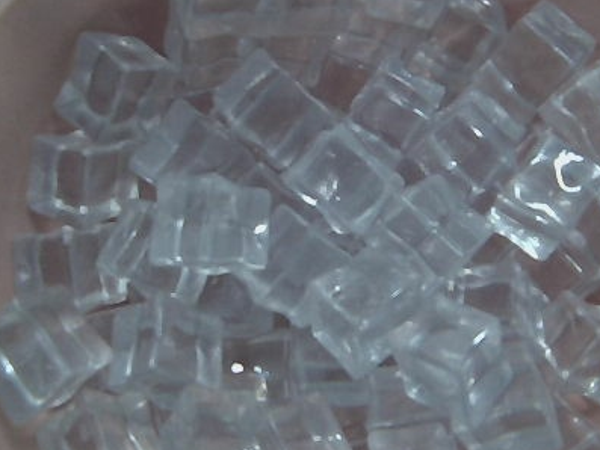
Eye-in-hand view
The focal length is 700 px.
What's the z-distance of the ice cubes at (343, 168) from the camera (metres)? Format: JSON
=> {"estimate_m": 0.190}
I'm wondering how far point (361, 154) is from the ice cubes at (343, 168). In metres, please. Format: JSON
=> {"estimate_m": 0.006}
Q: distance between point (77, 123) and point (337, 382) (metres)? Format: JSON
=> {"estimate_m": 0.097}
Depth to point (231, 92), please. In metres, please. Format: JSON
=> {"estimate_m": 0.192}
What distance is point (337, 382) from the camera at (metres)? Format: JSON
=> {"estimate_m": 0.186}
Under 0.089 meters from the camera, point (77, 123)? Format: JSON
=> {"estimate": false}
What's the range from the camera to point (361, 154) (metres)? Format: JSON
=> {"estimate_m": 0.191}
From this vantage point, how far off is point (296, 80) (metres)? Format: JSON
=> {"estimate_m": 0.196}
